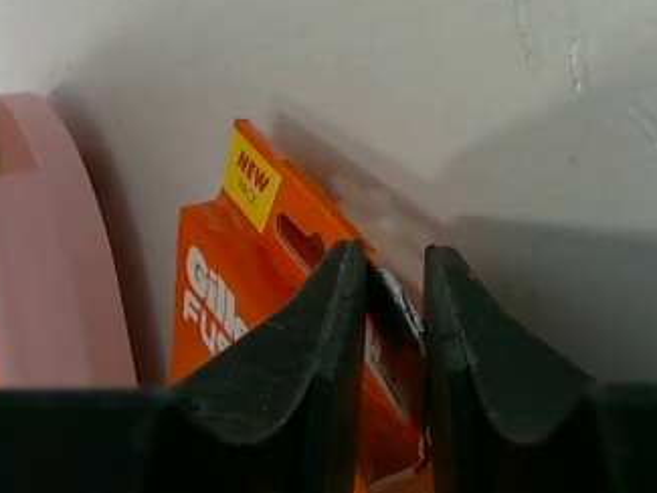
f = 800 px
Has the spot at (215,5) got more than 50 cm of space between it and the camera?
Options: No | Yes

No

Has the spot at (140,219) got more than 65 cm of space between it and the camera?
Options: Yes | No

No

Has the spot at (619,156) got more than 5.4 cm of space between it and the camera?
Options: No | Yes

Yes

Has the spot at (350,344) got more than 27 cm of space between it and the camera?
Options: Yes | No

No

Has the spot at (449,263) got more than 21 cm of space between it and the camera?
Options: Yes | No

No

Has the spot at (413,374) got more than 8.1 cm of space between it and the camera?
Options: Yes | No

Yes

